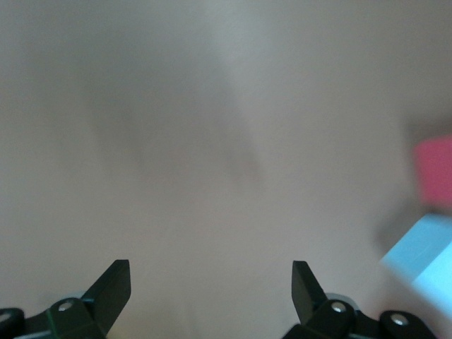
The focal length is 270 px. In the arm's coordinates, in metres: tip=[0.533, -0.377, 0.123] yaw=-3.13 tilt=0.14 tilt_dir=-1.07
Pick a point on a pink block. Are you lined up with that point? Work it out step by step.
Pink block: at (433, 152)
Spot straight below the gripper: (227, 234)
Offset right in the picture ~ 0.200 m
Offset up in the picture ~ 0.081 m
Picture right, in the arm's axes = (cos(yaw), sin(yaw)) = (cos(-3.13), sin(-3.13)) = (-1.000, -0.012)
Picture up, in the arm's axes = (-sin(yaw), cos(yaw)) = (0.012, -1.000)
Move = offset right * picture right + offset up * picture up = 0.200 * (-1.000, -0.012) + 0.081 * (0.012, -1.000) = (-0.199, -0.083) m
Target = tip + move = (0.533, -0.377) + (-0.199, -0.083) = (0.334, -0.460) m
Length of the move = sqrt((-0.199)**2 + (-0.083)**2) = 0.216 m
Lined up (within 0.02 m)? 0.216 >= 0.02, so no
